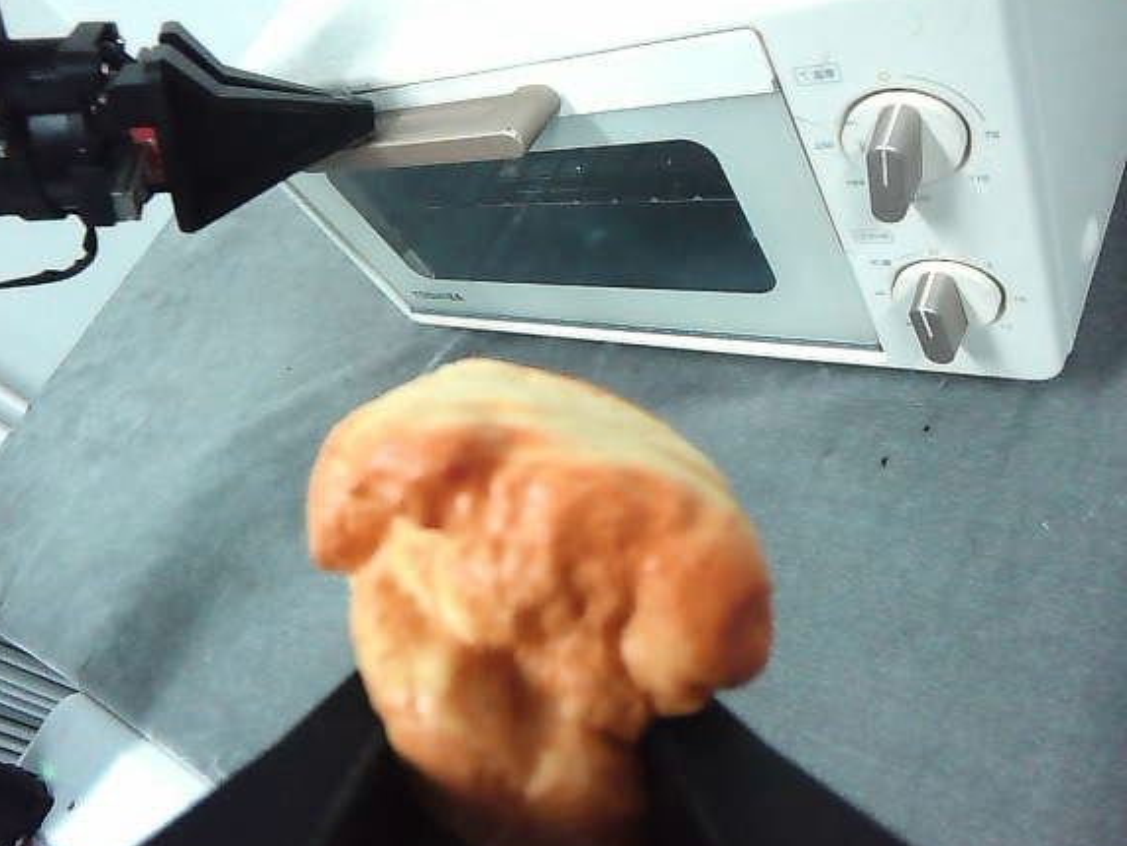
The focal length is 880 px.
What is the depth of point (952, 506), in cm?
35.5
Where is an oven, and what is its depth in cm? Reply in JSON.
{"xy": [655, 16], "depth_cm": 27.3}
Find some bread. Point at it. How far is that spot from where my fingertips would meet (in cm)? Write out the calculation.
Where the fingertips would meet: pixel (520, 639), depth ≈ 12.3 cm
Bread: pixel (537, 585), depth ≈ 7.9 cm
Forward = object depth - fingertip depth = 7.9 - 12.3 = -4.4 cm
Right of the fingertips ≈ 0.1 cm
Down from the fingertips ≈ -1.5 cm
Straight-line distance = sqrt(forward^2 + right^2 + down^2) = sqrt((-4.4)^2 + 0.1^2 + (-1.5)^2) = 4.6 cm
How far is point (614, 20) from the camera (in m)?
0.285
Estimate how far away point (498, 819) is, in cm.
8.0
